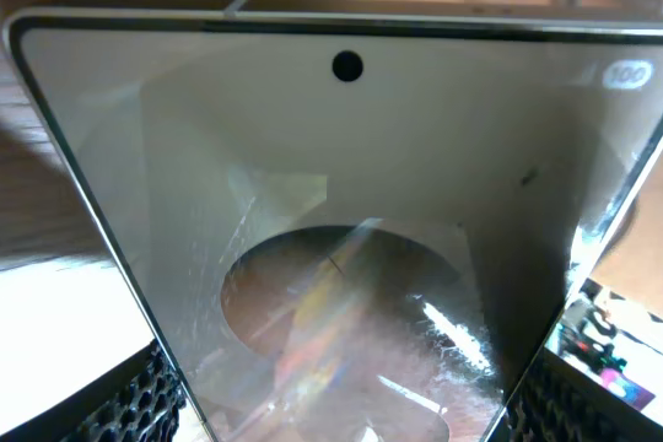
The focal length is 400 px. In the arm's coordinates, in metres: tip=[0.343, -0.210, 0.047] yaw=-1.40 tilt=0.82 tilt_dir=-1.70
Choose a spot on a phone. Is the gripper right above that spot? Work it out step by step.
Phone: pixel (359, 172)
Where the gripper would land: (344, 362)
Gap right in the image ≈ 0.000 m
Gap up in the image ≈ 0.054 m
Image right, in the arm's axes = (cos(yaw), sin(yaw)) = (cos(-1.40), sin(-1.40)) = (0.170, -0.985)
Image up, in the arm's axes = (-sin(yaw), cos(yaw)) = (0.985, 0.170)
Move = gap right × image right + gap up × image up = 0.000 × (0.170, -0.985) + 0.054 × (0.985, 0.170) = (0.053, 0.009) m
New position = tip + move = (0.343, -0.210) + (0.053, 0.009) = (0.396, -0.201) m
Length of the move = √(0.053² + 0.009²) = 0.054 m
Lined up (within 0.02 m)? 0.054 ≥ 0.02, so no
